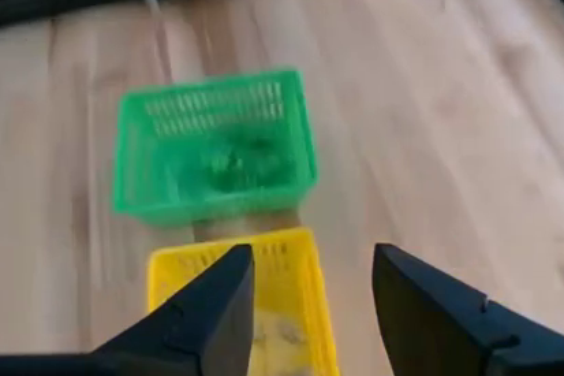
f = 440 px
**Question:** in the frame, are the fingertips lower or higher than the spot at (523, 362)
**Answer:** The fingertips are higher in the frame.

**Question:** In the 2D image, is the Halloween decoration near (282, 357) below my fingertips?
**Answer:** Yes.

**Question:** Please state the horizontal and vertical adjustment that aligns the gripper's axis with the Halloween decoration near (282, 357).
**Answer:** Move 0.9 centimeters to the left and 16.9 centimeters down.

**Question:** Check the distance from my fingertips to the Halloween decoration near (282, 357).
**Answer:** 23.0 centimeters away.

